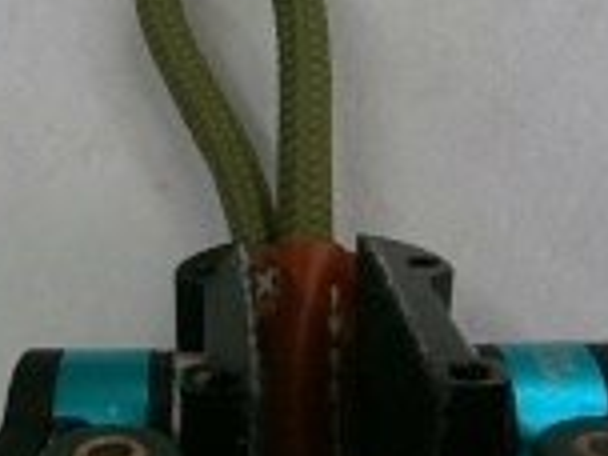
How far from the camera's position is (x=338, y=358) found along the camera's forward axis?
0.327ft

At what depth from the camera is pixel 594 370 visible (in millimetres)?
85

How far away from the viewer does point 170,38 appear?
12.1cm

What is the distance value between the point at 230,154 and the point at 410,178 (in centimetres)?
3.3

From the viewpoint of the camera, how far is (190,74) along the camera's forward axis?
118mm

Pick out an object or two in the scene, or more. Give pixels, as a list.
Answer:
- olive-green cord loop keychain [250, 62]

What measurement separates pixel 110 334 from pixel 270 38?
2.17 inches

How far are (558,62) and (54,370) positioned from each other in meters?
0.091

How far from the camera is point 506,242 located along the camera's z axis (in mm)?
128

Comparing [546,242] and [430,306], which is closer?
[430,306]

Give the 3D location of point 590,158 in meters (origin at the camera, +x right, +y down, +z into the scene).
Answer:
(0.041, -0.010, 0.131)

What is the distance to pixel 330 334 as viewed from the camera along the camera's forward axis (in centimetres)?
9.9

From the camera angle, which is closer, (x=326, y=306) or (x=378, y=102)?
(x=326, y=306)

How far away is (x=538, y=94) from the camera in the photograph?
136mm

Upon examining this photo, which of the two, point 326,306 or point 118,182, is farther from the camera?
point 118,182

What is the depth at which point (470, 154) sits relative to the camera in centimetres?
13.4

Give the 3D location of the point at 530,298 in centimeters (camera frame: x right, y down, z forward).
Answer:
(3.1, 1.0, 12.5)
